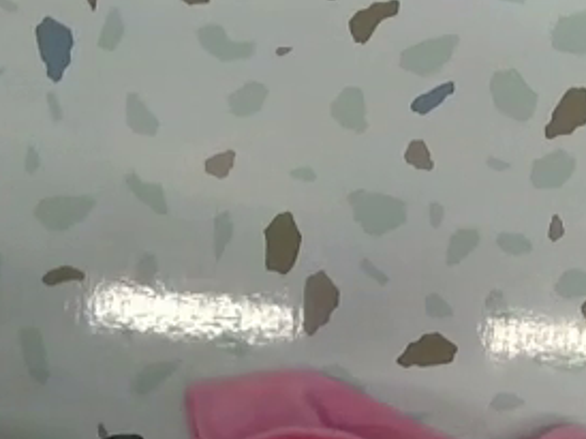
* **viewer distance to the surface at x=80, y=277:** 29 cm.
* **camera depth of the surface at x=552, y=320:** 26 cm.
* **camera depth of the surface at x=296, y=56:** 29 cm.
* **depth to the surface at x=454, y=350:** 27 cm.
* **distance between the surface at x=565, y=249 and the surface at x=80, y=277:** 16 cm.
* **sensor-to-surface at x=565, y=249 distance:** 27 cm.
